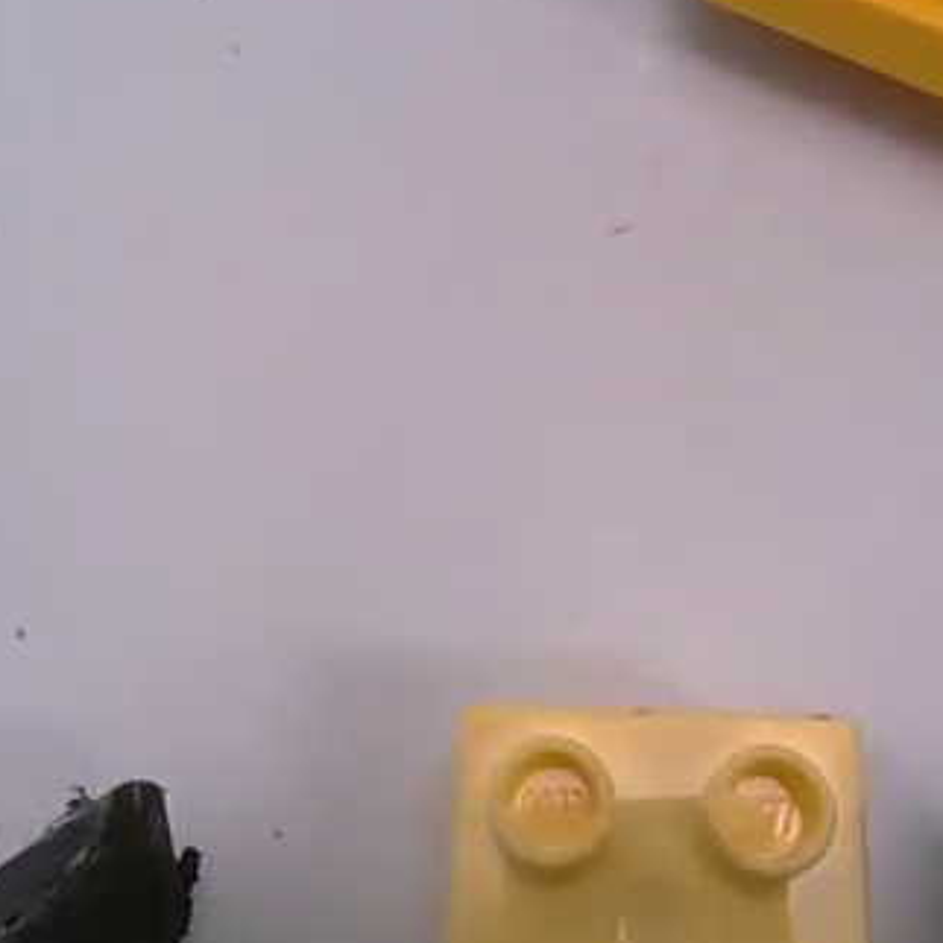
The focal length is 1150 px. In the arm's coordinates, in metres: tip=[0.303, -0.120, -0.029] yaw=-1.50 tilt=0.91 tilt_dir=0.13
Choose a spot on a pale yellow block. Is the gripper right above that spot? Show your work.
Pale yellow block: pixel (660, 923)
Where the gripper would land: (575, 850)
Gap right in the picture: about 0.007 m
Gap up in the picture: about -0.006 m
Picture right, in the arm's axes = (cos(yaw), sin(yaw)) = (cos(-1.50), sin(-1.50)) = (0.071, -0.997)
Picture up, in the arm's axes = (-sin(yaw), cos(yaw)) = (0.997, 0.071)
Move = gap right * picture right + gap up * picture up = 0.007 * (0.071, -0.997) + (-0.006) * (0.997, 0.071) = (-0.005, -0.007) m
Goal = tip + move = (0.303, -0.120) + (-0.005, -0.007) = (0.298, -0.127) m
Distance to move = sqrt((-0.005)^2 + (-0.007)^2) = 0.009 m
Lined up (within 0.02 m)? 0.009 < 0.02, so yes
